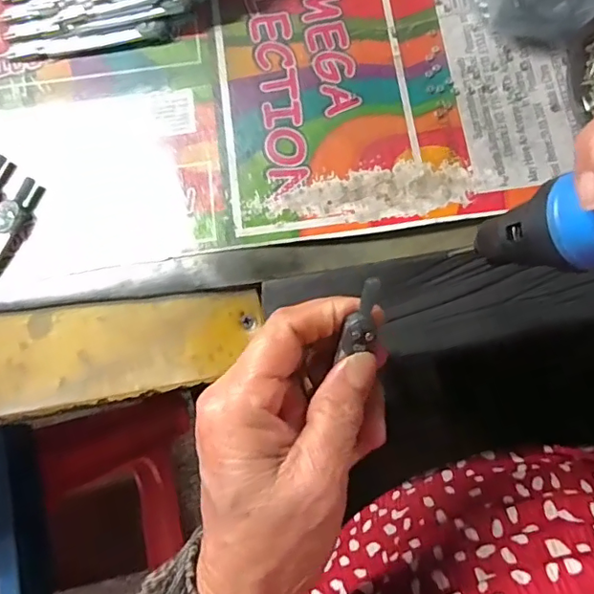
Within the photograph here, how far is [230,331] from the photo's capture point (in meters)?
0.288

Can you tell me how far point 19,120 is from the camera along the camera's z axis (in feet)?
1.050

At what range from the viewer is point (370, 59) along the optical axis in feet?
1.014

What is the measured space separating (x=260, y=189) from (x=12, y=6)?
0.637ft

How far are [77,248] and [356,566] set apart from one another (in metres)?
0.252

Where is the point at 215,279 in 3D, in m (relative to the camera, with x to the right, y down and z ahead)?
(-0.042, -0.010, 0.289)

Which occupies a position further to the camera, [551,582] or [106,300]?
[106,300]

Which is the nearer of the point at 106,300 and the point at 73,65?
the point at 106,300

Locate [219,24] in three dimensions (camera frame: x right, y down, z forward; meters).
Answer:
(-0.047, -0.168, 0.322)

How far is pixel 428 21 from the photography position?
1.022 ft

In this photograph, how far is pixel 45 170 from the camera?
0.314 m

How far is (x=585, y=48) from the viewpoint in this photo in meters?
0.286

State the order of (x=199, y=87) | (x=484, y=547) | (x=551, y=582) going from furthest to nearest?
(x=199, y=87) → (x=484, y=547) → (x=551, y=582)

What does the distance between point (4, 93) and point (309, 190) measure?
7.56 inches

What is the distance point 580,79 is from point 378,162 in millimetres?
124

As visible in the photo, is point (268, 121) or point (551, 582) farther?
point (268, 121)

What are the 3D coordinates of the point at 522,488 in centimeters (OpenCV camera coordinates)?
(13.7, 11.4, 32.0)

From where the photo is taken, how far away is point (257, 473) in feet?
0.647

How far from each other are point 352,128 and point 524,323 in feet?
0.474

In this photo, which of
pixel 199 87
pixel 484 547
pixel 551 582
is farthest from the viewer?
pixel 199 87

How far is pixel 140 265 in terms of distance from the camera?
0.961 ft

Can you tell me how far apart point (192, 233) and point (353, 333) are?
0.391 ft

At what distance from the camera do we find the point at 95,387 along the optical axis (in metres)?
0.287
